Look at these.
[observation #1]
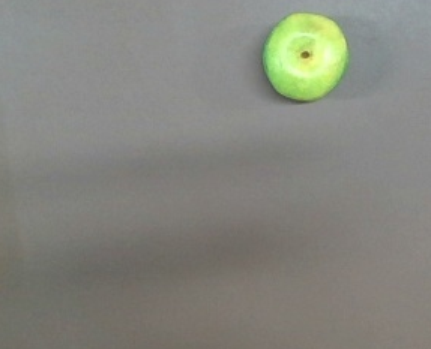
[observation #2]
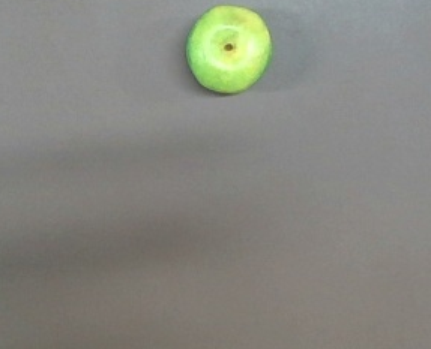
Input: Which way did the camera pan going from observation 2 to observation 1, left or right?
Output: Left.
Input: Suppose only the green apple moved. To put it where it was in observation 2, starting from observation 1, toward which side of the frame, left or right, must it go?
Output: Left.
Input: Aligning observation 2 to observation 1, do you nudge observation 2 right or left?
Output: Right.
